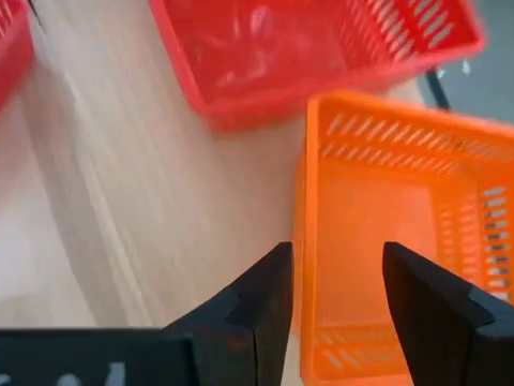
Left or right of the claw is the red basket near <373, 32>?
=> right
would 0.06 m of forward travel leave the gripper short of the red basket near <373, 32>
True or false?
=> true
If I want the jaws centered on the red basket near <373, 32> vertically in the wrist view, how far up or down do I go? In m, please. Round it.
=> up 0.07 m
